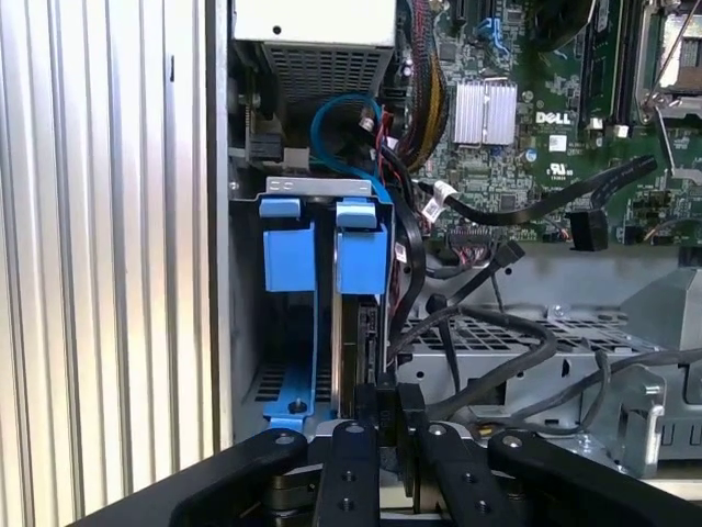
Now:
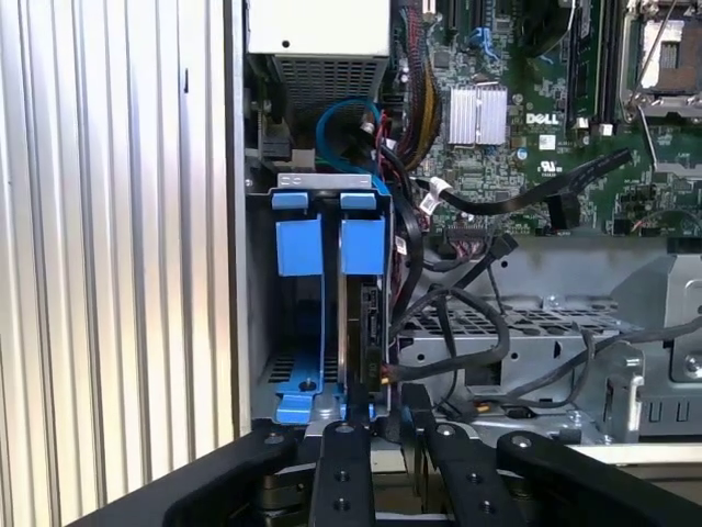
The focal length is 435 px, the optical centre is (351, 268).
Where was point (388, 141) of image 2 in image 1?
[389, 140]
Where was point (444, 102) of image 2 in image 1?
[450, 98]
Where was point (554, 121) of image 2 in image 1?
[566, 120]
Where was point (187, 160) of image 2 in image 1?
[172, 155]
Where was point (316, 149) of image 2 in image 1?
[310, 148]
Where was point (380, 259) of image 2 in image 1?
[381, 277]
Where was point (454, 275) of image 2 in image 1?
[456, 282]
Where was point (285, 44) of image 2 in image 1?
[276, 30]
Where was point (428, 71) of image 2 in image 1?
[435, 65]
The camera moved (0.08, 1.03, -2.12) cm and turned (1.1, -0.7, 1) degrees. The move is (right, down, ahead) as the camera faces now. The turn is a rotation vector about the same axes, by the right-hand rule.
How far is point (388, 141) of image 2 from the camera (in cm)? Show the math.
In image 1: (389, 140)
Lens distortion: small
Without the rotation = (389, 140) rotated by (-1.1, 0.7, -1) degrees = (392, 148)
Parallax in y = 148 - 141 = 7 px, too small to triangulate
Depth by eye ≈ 29.7 cm
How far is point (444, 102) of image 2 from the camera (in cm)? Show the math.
In image 1: (450, 98)
Lens distortion: small
Without the rotation = (450, 98) rotated by (-1.1, 0.7, -1) degrees = (452, 105)
Parallax in x = 452 - 444 = 8 px, too small to triangulate
Depth by eye ≈ 33.5 cm
